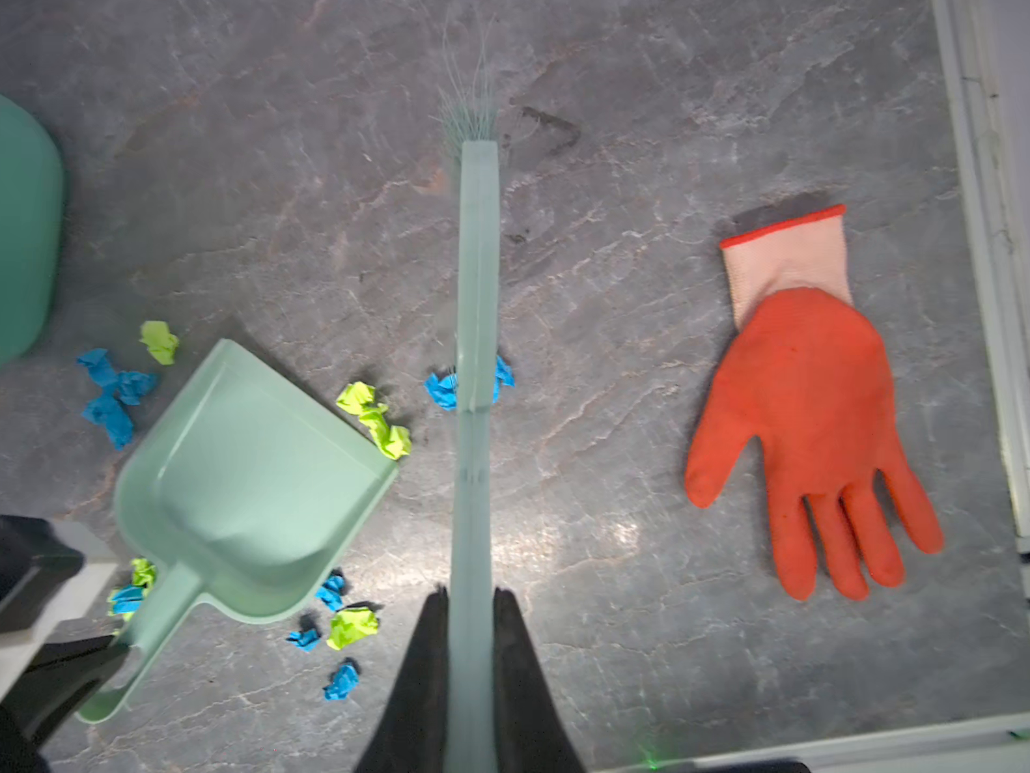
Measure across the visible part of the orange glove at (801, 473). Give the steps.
Physical size ≈ 16.9 cm
Opposite edges: (752, 313), (838, 590)
Size in pixels = √((838 − 752)² + (590 − 313)²) = 290 px
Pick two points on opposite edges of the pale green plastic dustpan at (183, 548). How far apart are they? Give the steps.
Physical size ≈ 12.4 cm
Opposite edges: (113, 498), (280, 618)
Size in pixels = √((280 − 113)² + (618 − 498)²) = 206 px
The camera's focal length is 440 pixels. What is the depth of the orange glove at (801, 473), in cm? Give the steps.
Distance from the camera = focal length × physical size ÷ size in pixels = 440 × 16.9 ÷ 290 = 25.6 cm
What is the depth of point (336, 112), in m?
0.29
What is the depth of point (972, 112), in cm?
25.8
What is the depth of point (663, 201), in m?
0.28
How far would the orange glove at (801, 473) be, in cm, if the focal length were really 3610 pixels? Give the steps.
Distance from the camera = focal length × physical size ÷ size in pixels = 3610 × 16.9 ÷ 290 = 210.4 cm
